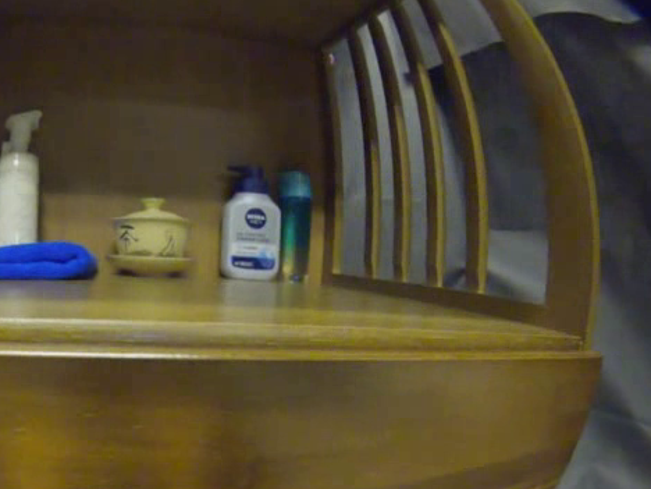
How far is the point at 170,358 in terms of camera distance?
113 mm

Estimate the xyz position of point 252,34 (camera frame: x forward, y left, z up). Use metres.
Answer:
(0.530, 0.055, 0.321)

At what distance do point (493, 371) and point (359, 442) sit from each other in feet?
0.238

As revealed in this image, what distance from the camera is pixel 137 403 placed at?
107mm

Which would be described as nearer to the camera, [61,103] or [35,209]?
[35,209]

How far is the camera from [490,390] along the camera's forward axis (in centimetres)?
17.5

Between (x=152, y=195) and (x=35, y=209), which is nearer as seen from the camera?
(x=35, y=209)

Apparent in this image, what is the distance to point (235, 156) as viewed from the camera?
0.505m

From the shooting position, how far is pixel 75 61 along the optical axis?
43.0 centimetres

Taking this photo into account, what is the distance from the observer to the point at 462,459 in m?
0.169

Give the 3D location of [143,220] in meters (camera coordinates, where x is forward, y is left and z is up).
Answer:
(0.372, 0.156, 0.027)

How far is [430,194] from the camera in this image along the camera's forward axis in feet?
1.261

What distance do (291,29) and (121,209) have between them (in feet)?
1.145

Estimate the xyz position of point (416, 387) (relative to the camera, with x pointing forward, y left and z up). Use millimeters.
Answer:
(154, -36, -55)

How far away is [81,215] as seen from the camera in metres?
0.415

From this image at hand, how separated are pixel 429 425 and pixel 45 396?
13.7cm

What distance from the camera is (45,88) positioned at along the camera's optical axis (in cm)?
40.9

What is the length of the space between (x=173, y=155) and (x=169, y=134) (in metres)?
0.030

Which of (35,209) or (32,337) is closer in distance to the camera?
(32,337)

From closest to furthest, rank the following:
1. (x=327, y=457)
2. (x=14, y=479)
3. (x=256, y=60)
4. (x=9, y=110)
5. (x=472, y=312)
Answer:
(x=14, y=479), (x=327, y=457), (x=472, y=312), (x=9, y=110), (x=256, y=60)

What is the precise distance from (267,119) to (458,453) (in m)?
0.467

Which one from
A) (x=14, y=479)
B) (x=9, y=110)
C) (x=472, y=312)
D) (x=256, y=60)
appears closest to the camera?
(x=14, y=479)

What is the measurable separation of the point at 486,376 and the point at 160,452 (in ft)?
0.441
